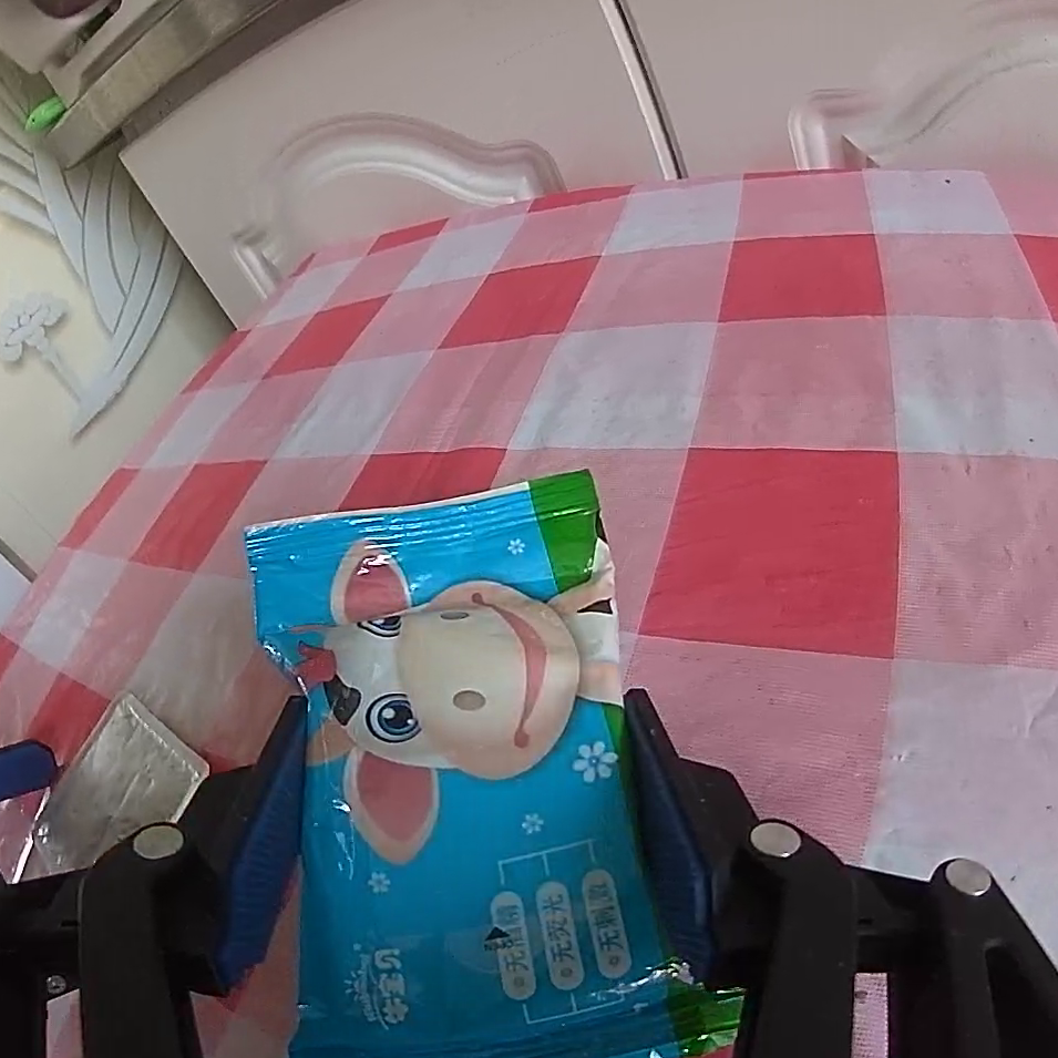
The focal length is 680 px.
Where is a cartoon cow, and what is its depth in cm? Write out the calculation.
Location: (468, 681)
Edges: (329, 705), (619, 686)
Apparent span = √((619 - 329)² + (705 - 686)²) = 291 px
Real span ≈ 5.0 cm
Distance from the camera = focal length · real span / apparent span = 680 · 5.0 / 291 = 11.7 cm
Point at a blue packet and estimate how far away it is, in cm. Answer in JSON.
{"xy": [480, 941], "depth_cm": 9.2}
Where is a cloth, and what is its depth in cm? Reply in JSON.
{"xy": [985, 486], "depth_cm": 12.0}
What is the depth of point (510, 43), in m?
0.260
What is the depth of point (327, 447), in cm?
24.6
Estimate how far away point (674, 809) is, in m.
0.084
